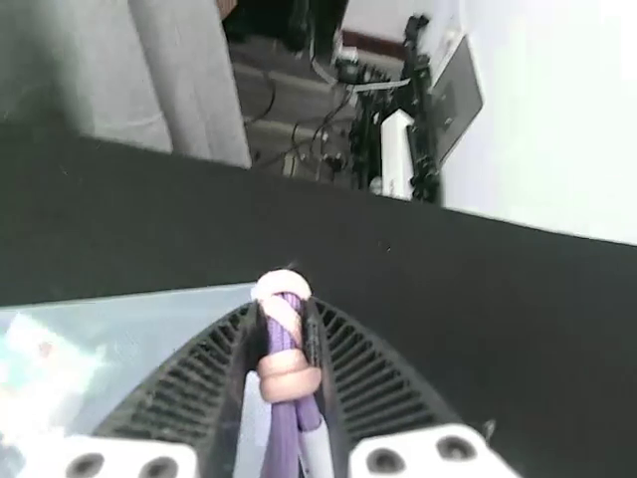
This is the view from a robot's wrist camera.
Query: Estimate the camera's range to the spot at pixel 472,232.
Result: That's 15.1 in.
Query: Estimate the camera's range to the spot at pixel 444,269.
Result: That's 14.0 in.
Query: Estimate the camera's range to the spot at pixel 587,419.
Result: That's 12.4 in.
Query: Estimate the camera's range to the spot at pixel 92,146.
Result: That's 14.6 in.
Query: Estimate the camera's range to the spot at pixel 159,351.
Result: That's 11.3 in.
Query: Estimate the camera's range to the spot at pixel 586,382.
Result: That's 13.0 in.
